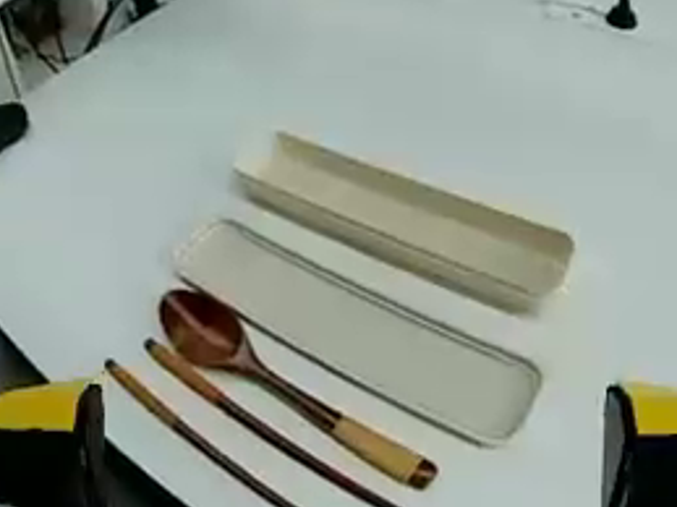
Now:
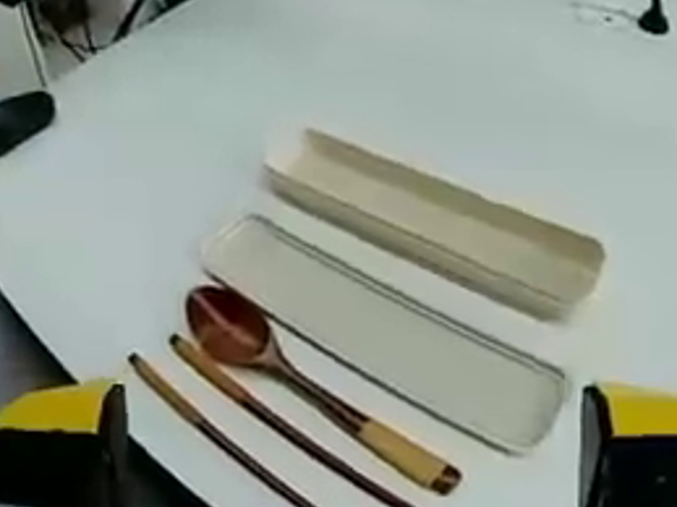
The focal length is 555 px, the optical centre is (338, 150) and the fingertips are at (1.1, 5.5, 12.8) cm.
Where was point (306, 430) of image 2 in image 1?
[281, 428]
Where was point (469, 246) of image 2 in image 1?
[440, 244]
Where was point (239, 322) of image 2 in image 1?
[212, 325]
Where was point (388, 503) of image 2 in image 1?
[364, 498]
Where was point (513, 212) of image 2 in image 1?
[484, 210]
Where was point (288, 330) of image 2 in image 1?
[261, 331]
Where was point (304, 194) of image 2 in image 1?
[277, 198]
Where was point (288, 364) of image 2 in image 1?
[262, 365]
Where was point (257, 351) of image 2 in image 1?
[230, 353]
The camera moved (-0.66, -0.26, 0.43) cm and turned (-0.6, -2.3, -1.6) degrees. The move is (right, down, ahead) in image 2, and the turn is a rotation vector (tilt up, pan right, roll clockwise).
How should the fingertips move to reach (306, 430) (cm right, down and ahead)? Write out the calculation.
In image 1: (281, 428)
Lens distortion: too large to triangulate
Depth ≈ 26.5 cm
Right of the camera ≈ -1.6 cm
Down from the camera ≈ 14.7 cm
From the fingertips = (right, down, depth) - fingertips = (-1.6, 14.7, 26.5) - (1.1, 5.5, 12.8) = (-2.7, 9.2, 13.7) cm
Between the fingers? no
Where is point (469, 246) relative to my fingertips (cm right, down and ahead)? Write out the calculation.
In image 1: (440, 244)
Lens distortion: too large to triangulate
Depth ≈ 34.3 cm
Right of the camera ≈ 8.4 cm
Down from the camera ≈ 6.2 cm
From the fingertips = (right, down, depth) - fingertips = (8.4, 6.2, 34.3) - (1.1, 5.5, 12.8) = (7.3, 0.7, 21.5) cm
Between the fingers? no
